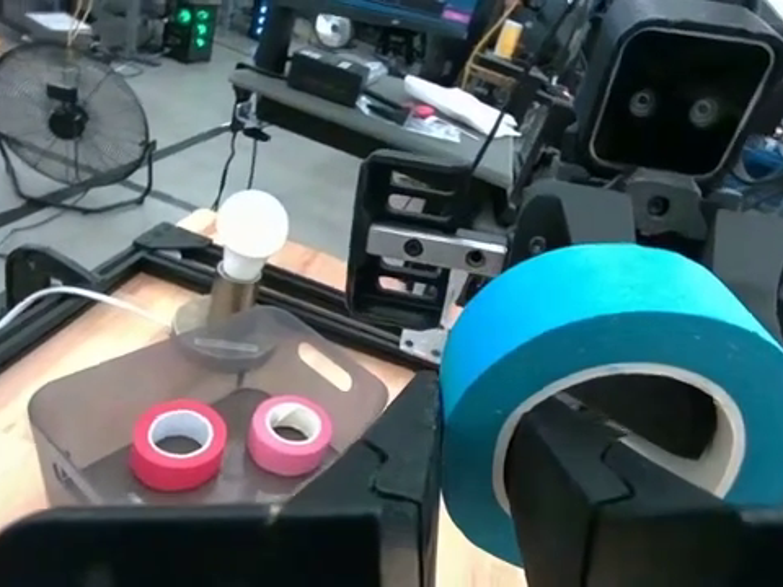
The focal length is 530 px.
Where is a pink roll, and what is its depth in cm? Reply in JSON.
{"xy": [287, 457], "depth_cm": 38.1}
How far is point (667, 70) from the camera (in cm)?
15.6
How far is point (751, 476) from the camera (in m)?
0.095
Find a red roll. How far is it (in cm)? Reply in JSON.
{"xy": [172, 472], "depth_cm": 34.3}
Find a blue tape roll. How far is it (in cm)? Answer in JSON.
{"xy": [599, 310], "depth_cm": 8.0}
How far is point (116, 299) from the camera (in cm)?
47.0
